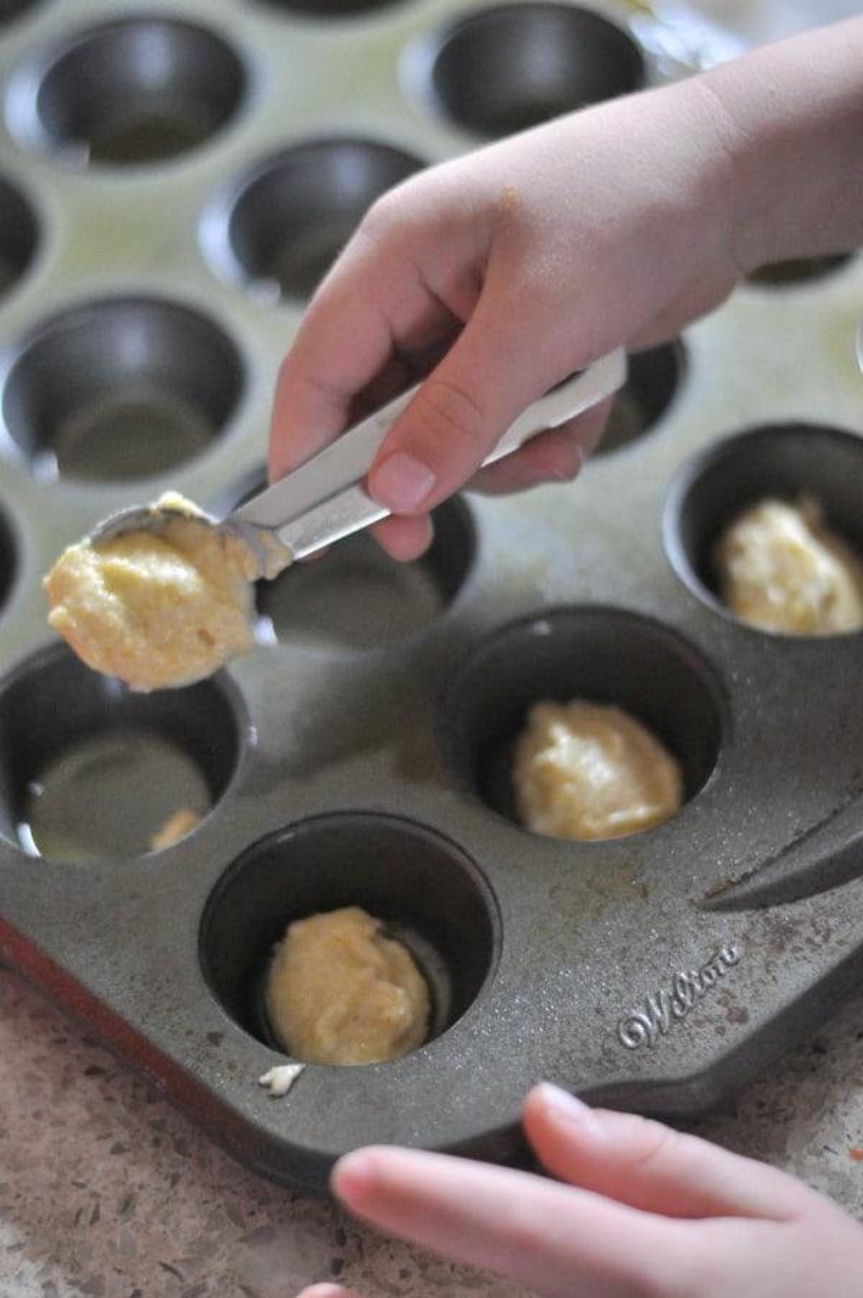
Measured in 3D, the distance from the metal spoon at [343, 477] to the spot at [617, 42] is 0.171m.
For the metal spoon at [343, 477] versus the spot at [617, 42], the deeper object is the spot at [617, 42].
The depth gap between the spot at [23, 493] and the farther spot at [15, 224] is 0.068m.
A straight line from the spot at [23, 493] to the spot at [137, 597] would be 0.054m long.
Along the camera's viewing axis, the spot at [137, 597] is 0.354m out.
